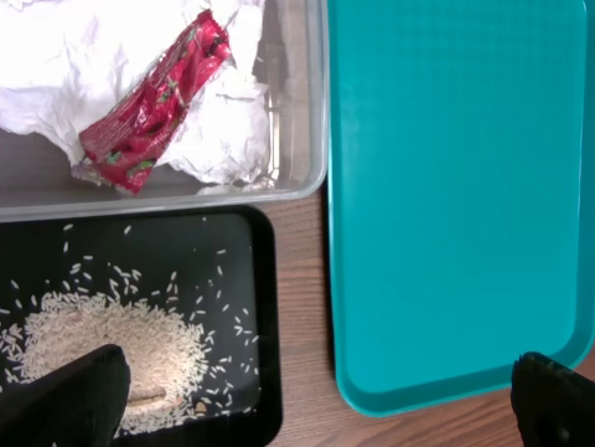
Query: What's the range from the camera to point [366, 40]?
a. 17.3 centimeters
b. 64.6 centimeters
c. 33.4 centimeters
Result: c
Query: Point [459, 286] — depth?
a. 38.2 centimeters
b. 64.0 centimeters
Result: a
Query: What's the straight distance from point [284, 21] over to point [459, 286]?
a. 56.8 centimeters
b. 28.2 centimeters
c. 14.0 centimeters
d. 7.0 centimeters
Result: b
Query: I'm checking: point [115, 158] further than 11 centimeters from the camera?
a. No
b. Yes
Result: b
